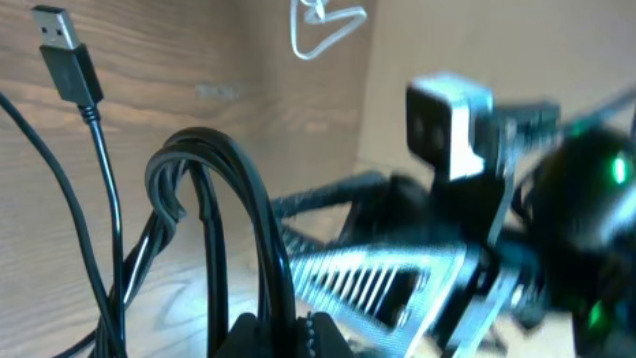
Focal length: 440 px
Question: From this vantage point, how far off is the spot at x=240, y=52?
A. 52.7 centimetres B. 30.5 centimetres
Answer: A

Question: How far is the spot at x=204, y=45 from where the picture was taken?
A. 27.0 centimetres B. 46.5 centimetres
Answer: B

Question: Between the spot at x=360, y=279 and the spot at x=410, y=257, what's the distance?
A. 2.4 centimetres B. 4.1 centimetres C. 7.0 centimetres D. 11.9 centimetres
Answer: A

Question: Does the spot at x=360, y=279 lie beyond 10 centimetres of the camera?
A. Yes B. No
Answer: A

